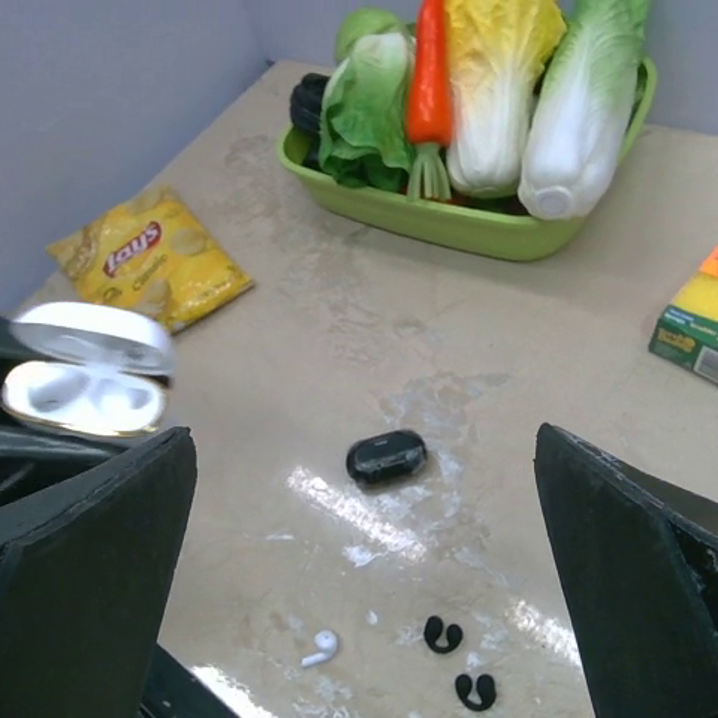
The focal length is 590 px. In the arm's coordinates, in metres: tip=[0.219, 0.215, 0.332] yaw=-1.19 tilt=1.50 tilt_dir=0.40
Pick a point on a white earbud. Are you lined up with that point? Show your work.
White earbud: at (328, 643)
Spot straight below the gripper: (473, 658)
Error right in the picture ≈ -0.102 m
Error up in the picture ≈ 0.012 m
Picture right, in the arm's axes = (cos(yaw), sin(yaw)) = (cos(-1.19), sin(-1.19)) = (0.372, -0.928)
Picture up, in the arm's axes = (-sin(yaw), cos(yaw)) = (0.928, 0.372)
Move = error right · picture right + error up · picture up = -0.102 · (0.372, -0.928) + 0.012 · (0.928, 0.372) = (-0.027, 0.099) m
Goal = tip + move = (0.219, 0.215) + (-0.027, 0.099) = (0.192, 0.314) m
Distance to move = √((-0.027)² + 0.099²) = 0.103 m
Lined up (within 0.02 m)? 0.103 ≥ 0.02, so no
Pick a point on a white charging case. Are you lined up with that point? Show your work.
White charging case: at (91, 392)
Spot straight below the gripper: (473, 658)
Error right in the picture ≈ -0.093 m
Error up in the picture ≈ 0.032 m
Picture right, in the arm's axes = (cos(yaw), sin(yaw)) = (cos(-1.19), sin(-1.19)) = (0.372, -0.928)
Picture up, in the arm's axes = (-sin(yaw), cos(yaw)) = (0.928, 0.372)
Move = error right · picture right + error up · picture up = -0.093 · (0.372, -0.928) + 0.032 · (0.928, 0.372) = (-0.005, 0.098) m
Goal = tip + move = (0.219, 0.215) + (-0.005, 0.098) = (0.214, 0.313) m
Distance to move = √((-0.005)² + 0.098²) = 0.098 m
Lined up (within 0.02 m)? 0.098 ≥ 0.02, so no
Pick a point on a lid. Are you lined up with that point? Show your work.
Lid: at (78, 332)
Spot straight below the gripper: (473, 658)
Error right in the picture ≈ -0.090 m
Error up in the picture ≈ 0.044 m
Picture right, in the arm's axes = (cos(yaw), sin(yaw)) = (cos(-1.19), sin(-1.19)) = (0.372, -0.928)
Picture up, in the arm's axes = (-sin(yaw), cos(yaw)) = (0.928, 0.372)
Move = error right · picture right + error up · picture up = -0.090 · (0.372, -0.928) + 0.044 · (0.928, 0.372) = (0.007, 0.100) m
Goal = tip + move = (0.219, 0.215) + (0.007, 0.100) = (0.226, 0.315) m
Distance to move = √(0.007² + 0.100²) = 0.100 m
Lined up (within 0.02 m)? 0.100 ≥ 0.02, so no
